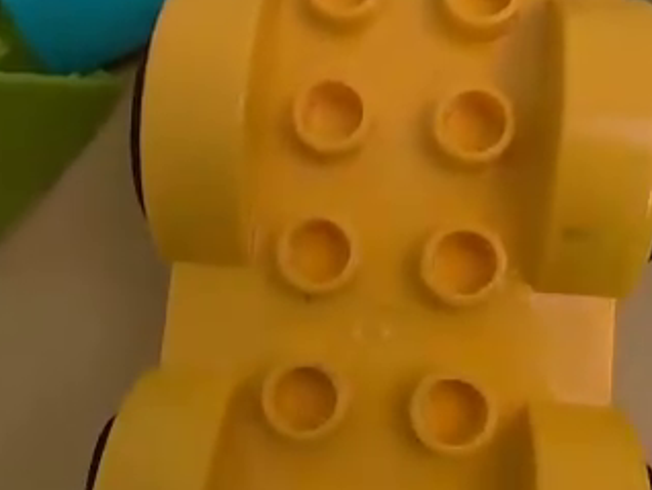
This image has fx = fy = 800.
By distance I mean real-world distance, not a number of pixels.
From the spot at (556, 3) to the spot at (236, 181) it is 4.0 cm.
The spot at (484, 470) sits 8.1 cm from the camera.
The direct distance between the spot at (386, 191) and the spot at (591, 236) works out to 2.2 cm.
